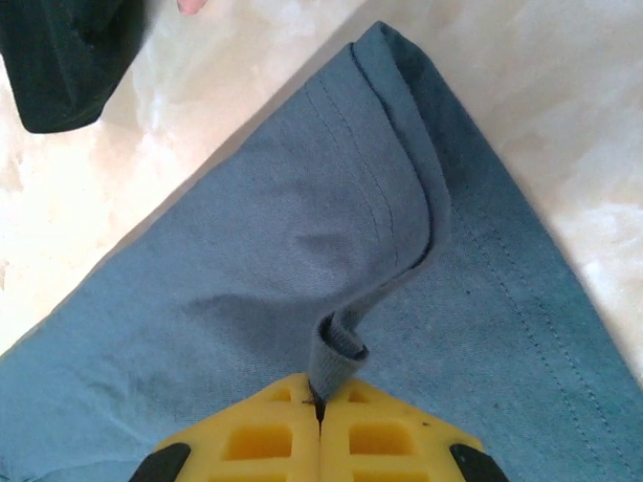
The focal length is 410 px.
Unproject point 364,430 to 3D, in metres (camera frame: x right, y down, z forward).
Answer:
(0.007, 0.032, 0.070)

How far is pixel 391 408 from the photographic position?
0.246 ft

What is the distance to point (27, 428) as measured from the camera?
12.88 inches

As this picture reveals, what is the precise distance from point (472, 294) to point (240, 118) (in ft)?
0.356

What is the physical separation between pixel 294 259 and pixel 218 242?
3.9 cm

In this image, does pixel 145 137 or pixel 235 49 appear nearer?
pixel 235 49

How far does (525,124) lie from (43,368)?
0.335 metres

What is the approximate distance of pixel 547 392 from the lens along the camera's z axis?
0.123 meters

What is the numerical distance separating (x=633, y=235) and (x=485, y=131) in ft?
0.153

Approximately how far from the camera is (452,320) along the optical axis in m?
0.133

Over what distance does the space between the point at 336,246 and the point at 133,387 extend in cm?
16.6

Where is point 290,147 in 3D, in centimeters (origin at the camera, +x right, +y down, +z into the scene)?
(-1.1, -3.3, 14.7)

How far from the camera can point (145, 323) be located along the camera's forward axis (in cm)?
21.8

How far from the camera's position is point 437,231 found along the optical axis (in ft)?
0.421

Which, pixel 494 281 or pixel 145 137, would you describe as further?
pixel 145 137

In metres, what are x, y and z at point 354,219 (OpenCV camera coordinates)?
(0.011, -0.007, 0.141)

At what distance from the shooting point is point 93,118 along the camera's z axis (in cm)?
19.9

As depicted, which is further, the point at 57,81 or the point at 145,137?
the point at 145,137

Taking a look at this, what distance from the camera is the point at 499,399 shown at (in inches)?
5.12

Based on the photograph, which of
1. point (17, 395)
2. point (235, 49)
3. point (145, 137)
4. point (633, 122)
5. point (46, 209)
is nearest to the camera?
point (633, 122)

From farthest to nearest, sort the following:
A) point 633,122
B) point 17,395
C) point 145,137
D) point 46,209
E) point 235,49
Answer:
point 17,395 > point 46,209 > point 145,137 > point 235,49 > point 633,122

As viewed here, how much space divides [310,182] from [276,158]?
1.6cm

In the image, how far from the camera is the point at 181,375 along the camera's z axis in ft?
0.690
